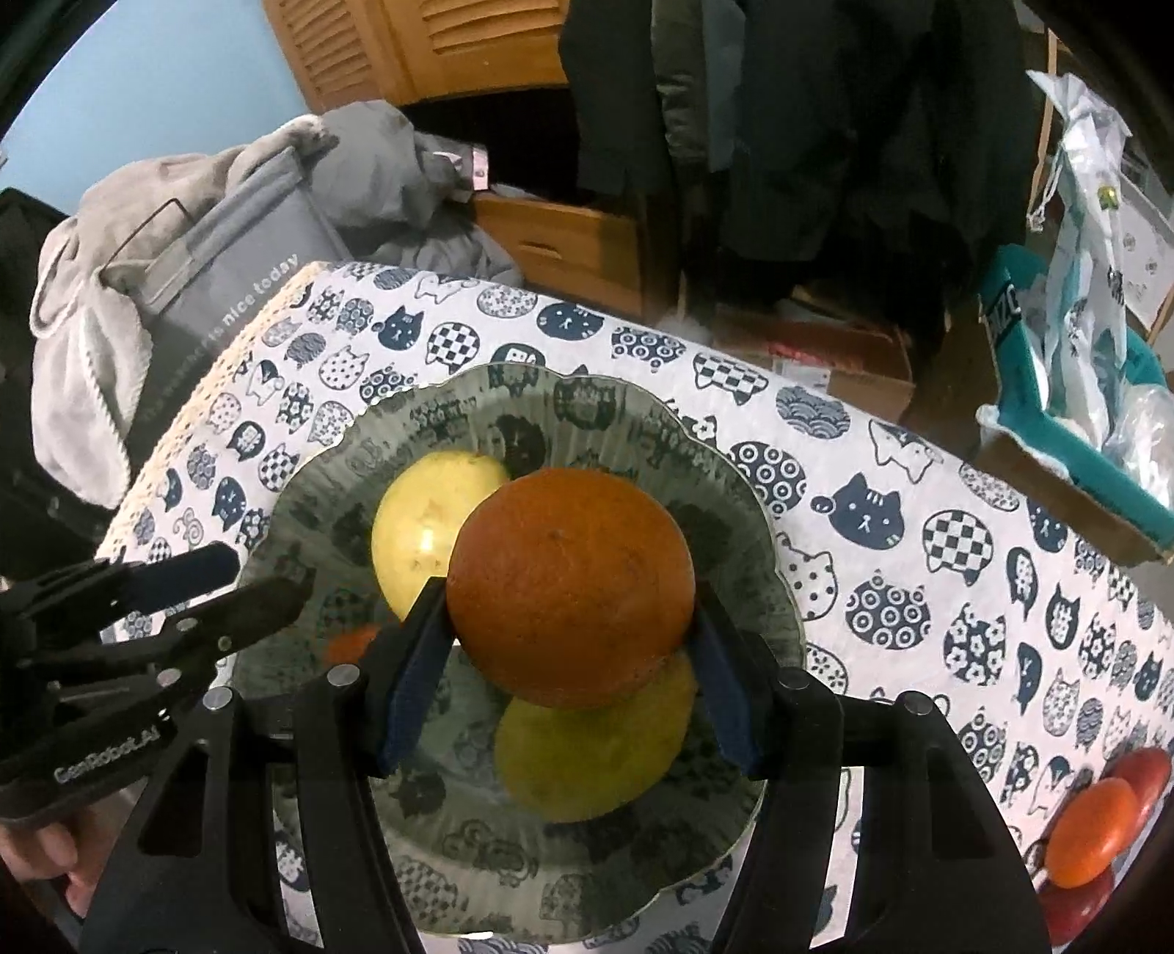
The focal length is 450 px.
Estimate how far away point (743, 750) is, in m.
0.061
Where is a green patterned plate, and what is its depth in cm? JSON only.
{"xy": [438, 816], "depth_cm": 16.0}
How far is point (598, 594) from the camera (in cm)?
8.8
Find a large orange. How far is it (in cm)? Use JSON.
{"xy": [569, 571], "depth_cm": 9.0}
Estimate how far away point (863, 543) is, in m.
0.172
